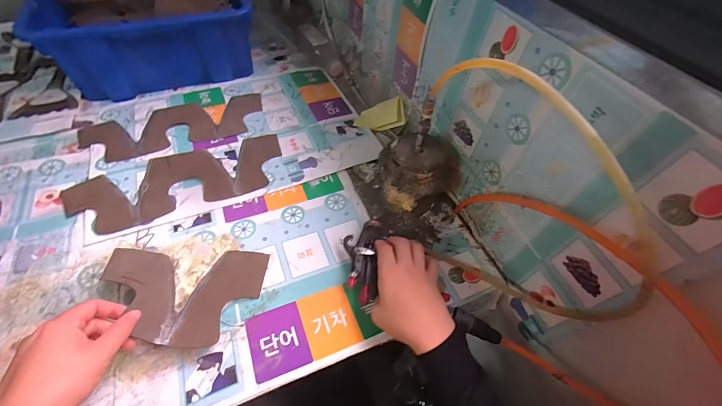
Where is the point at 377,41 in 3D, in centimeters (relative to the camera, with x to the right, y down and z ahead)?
(3.7, -35.3, 68.9)

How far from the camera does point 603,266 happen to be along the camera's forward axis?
345 mm

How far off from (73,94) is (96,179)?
31.2 cm

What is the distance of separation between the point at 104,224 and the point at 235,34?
0.477 meters

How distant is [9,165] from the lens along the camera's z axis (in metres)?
0.579

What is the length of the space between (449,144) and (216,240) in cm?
41.8

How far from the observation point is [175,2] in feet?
2.210

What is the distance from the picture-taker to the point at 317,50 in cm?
82.5

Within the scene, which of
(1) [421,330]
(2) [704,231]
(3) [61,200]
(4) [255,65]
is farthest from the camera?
(4) [255,65]

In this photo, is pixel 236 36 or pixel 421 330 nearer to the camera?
pixel 421 330

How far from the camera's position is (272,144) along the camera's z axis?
0.642m

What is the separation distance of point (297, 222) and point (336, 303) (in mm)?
155

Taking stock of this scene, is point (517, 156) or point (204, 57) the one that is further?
point (204, 57)

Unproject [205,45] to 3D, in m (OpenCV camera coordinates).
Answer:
(-0.339, -0.344, 0.688)

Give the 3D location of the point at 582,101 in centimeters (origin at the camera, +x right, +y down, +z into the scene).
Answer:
(22.8, -10.4, 32.5)

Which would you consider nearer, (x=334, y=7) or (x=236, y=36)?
(x=236, y=36)

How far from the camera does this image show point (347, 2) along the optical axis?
80.4cm

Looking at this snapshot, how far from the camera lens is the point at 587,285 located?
14.52 inches

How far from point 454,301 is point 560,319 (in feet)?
0.446

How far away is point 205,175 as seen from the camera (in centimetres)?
58.2

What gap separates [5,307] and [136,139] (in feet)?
1.105

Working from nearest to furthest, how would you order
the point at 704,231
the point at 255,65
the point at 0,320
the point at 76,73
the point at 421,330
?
the point at 704,231, the point at 421,330, the point at 0,320, the point at 76,73, the point at 255,65

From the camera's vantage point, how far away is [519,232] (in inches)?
17.69
